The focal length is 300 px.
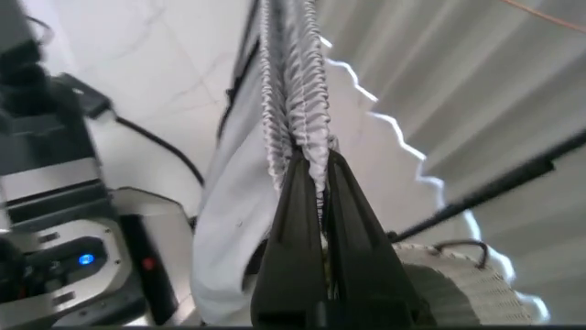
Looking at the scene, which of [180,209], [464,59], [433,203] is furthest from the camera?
[433,203]

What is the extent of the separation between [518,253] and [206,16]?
76.06 inches

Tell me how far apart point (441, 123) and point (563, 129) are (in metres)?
0.433

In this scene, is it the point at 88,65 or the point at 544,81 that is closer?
the point at 544,81

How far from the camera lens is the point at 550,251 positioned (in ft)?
3.796

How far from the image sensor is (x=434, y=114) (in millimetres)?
1347

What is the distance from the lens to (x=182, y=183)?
1.117m

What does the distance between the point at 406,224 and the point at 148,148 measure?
1110mm

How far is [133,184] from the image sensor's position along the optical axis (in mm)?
1064

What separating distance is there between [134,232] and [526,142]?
134.8cm

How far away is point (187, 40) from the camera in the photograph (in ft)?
4.979

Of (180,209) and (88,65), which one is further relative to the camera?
(88,65)

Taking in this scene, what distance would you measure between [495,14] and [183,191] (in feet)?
4.256

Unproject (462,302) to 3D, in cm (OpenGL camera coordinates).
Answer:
(49.9, -39.9, -85.4)

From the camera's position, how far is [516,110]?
1077mm

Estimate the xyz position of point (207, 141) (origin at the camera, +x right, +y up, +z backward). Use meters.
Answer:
(-0.349, 0.100, -1.239)

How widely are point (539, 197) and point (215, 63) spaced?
59.76 inches

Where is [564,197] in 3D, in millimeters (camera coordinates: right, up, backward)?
(987, -115, -1058)

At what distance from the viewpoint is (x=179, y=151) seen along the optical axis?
1180mm

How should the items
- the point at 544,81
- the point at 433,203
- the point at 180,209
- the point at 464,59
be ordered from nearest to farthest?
the point at 180,209 < the point at 544,81 < the point at 464,59 < the point at 433,203

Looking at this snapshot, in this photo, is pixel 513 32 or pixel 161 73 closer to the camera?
pixel 513 32

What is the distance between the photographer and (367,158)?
56.12 inches

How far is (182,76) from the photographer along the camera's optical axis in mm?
1389
